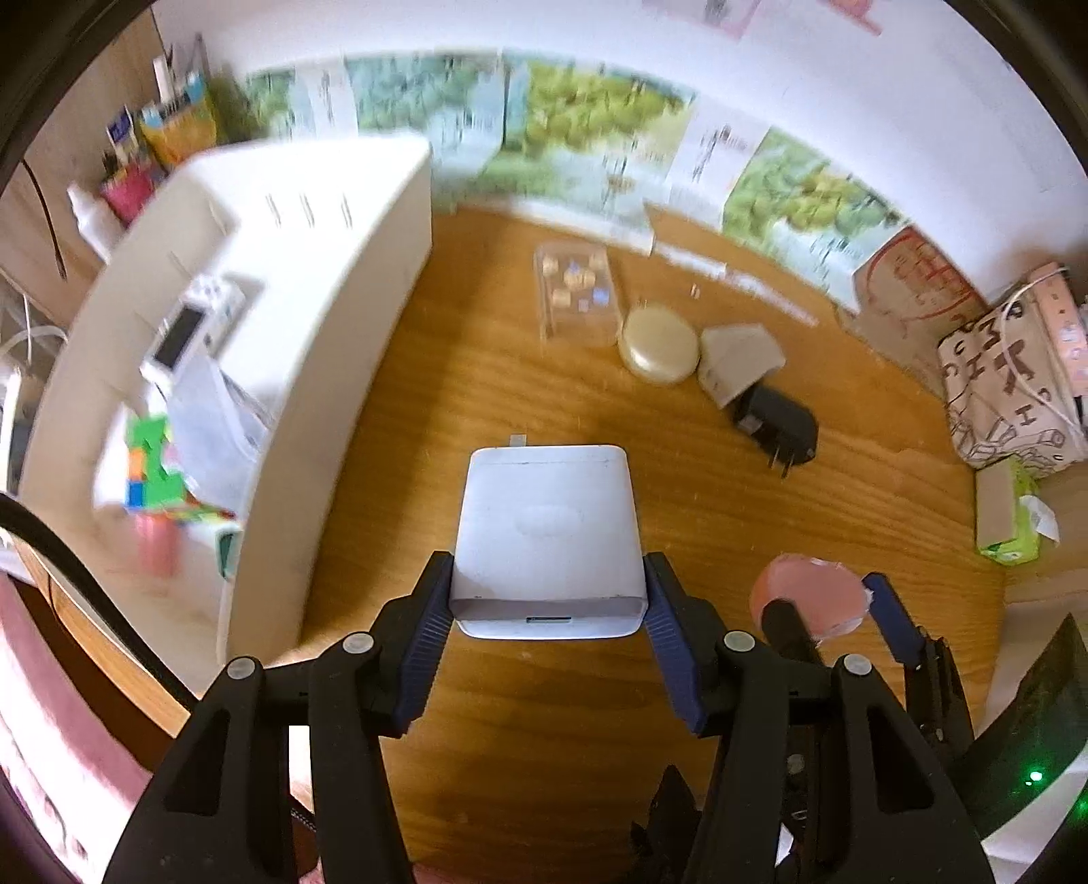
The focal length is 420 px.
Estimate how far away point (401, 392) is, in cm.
23.5
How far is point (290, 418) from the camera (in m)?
0.145
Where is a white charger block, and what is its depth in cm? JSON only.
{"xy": [549, 551], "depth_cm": 10.3}
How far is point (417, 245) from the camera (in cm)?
23.1
